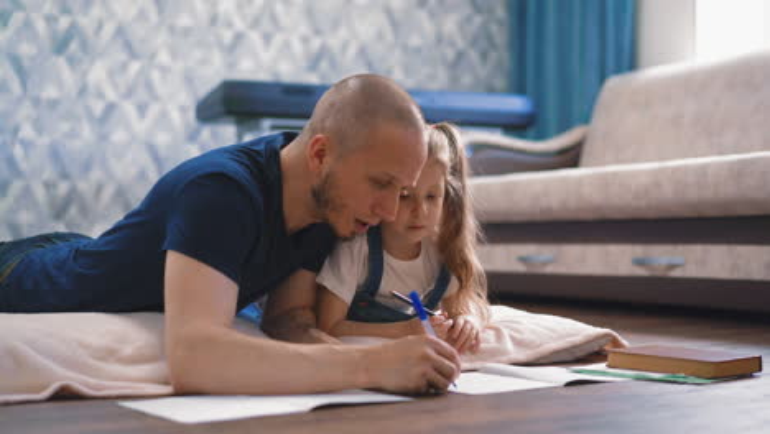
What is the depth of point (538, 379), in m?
1.606
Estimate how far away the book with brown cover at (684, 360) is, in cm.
163.7
